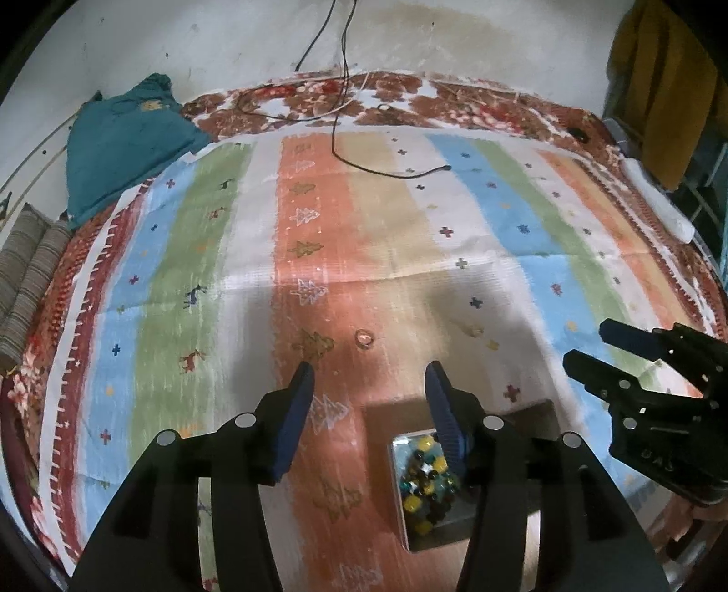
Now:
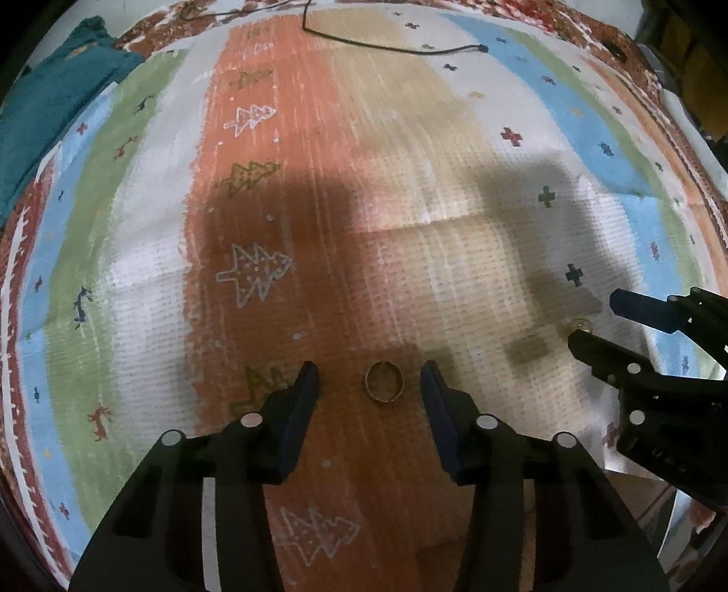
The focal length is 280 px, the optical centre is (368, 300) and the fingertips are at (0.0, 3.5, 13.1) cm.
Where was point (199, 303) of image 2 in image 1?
[279, 302]
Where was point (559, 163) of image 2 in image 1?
[475, 244]
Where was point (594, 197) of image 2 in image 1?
[496, 260]
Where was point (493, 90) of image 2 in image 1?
[444, 201]
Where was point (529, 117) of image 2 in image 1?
[463, 217]
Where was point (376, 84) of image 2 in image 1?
[374, 201]
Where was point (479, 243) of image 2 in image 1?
[415, 286]
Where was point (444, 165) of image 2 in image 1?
[402, 250]
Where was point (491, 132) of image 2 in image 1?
[434, 230]
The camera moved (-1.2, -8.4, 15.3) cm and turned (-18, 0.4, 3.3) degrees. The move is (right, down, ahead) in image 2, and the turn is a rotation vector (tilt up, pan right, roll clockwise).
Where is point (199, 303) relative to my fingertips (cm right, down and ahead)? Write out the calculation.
Match in image 1: (279, 302)
Lens distortion: large, but it mostly cancels out here
With the camera's turn undone = (279, 302) rotated by (18, -0.4, -3.3) degrees = (270, 217)
Parallax in y = 217 - 303 = -86 px
Pixels from centre = 217 - 300 = -83 px
Depth = (focal length * move down - pixels from centre * move ahead) / parallax = (280 * (-8.4) - (-83) * 15.3) / (-86) = (-2352 - (-1269.9)) / (-86) = -1082.1 / (-86) = 12.6 cm
Right of the camera ~ -8.8 cm
Down from the camera ~ 0.2 cm
Offset = (right, down, depth) - fingertips = (-8.8, 0.2, 12.6) - (0.0, 3.5, 13.1) = (-8.8, -3.3, -0.5) cm
If I closed now, would that point be between the fingertips? no
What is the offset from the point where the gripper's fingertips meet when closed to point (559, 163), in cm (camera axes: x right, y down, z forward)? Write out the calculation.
Match in image 1: (475, 244)
Lens distortion: too large to triangulate
Estimated depth ~ 16.3 cm
Right of the camera ~ 15.0 cm
Down from the camera ~ -10.8 cm
Offset = (right, down, depth) - fingertips = (15.0, -10.8, 16.3) - (0.0, 3.5, 13.1) = (15.0, -14.3, 3.2) cm
If I closed now, would that point be between the fingertips? no
